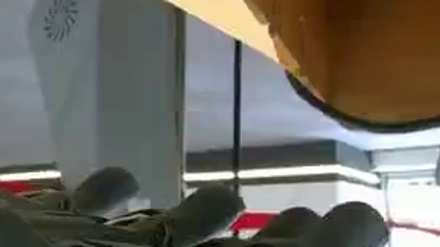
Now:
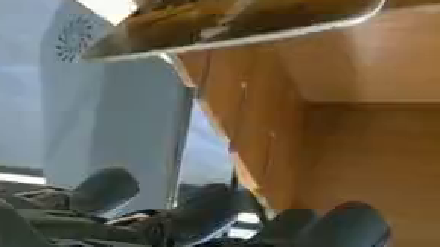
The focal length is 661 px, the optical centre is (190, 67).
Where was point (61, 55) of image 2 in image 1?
[51, 36]
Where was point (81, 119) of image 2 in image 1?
[82, 94]
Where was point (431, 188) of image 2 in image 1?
out of view
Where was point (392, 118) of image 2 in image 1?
out of view
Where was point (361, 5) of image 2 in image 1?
out of view
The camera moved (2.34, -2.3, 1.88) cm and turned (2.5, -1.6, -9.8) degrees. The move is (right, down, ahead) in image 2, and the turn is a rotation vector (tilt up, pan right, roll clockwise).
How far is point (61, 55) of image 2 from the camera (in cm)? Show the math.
In image 1: (51, 36)
Lens distortion: small
With the camera's turn undone = (51, 36) rotated by (-2.5, 1.6, 9.8) degrees = (75, 43)
Shift in x = 75 - 61 = 14 px
Pixels from centre = 75 - 190 = -115 px
Depth = (focal length * move right - pixels from centre * move ahead) / shift = (661 * 2.34 - (-115) * 1.88) / 14 = (1546.74 - (-216.2)) / 14 = 1762.94 / 14 = 125.9 cm
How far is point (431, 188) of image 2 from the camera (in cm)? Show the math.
In image 1: out of view, so can't triangulate
Depth by eye ≈ 22.0 cm
